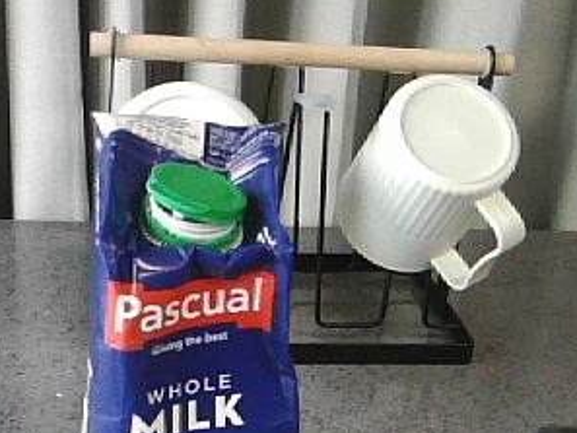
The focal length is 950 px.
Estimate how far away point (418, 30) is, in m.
0.73
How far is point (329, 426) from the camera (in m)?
0.51
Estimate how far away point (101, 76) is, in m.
0.69
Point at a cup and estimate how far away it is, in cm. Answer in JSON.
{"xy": [432, 167], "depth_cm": 49.8}
